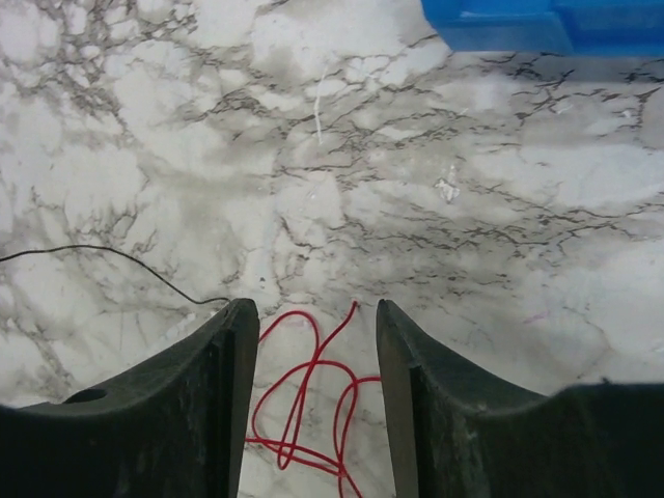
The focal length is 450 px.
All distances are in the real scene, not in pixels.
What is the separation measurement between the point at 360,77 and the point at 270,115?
0.190ft

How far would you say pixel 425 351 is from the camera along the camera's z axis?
0.10 m

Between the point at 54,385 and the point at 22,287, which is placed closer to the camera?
the point at 54,385

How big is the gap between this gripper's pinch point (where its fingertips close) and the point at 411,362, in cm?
6.3

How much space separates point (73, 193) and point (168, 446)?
34.7cm

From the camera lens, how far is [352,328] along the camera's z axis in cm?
22.8

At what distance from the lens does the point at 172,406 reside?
73 mm

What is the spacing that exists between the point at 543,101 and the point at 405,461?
0.502 ft

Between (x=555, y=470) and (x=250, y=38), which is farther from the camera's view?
(x=250, y=38)

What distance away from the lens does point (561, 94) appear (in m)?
0.18

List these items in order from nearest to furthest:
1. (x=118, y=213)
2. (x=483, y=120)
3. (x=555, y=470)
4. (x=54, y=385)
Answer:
(x=555, y=470) → (x=483, y=120) → (x=118, y=213) → (x=54, y=385)

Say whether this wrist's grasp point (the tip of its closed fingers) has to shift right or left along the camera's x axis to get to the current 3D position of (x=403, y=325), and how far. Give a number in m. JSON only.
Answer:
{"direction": "right", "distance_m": 0.024}

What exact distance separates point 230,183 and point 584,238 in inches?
7.40

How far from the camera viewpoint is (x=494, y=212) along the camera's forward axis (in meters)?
0.19

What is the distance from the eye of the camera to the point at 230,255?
0.27m

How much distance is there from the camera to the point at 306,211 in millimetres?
241

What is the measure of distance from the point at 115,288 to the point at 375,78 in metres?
0.24

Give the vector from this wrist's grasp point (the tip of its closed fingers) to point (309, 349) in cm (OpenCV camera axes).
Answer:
(-0.7, 3.4, 9.3)

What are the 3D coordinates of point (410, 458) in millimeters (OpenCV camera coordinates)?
(15, 40, 86)

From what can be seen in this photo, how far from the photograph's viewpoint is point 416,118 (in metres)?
0.21

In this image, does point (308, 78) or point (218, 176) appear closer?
point (308, 78)

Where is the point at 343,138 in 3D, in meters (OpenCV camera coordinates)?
(0.006, -0.056, 0.229)

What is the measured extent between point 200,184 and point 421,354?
0.22 metres

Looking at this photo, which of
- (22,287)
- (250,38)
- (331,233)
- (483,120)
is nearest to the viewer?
(483,120)

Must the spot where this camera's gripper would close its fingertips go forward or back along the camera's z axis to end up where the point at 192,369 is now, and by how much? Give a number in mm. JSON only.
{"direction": "back", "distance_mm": 62}

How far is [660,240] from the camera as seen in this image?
16.2cm

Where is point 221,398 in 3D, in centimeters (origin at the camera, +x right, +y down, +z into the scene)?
(-2.5, 3.4, 10.3)
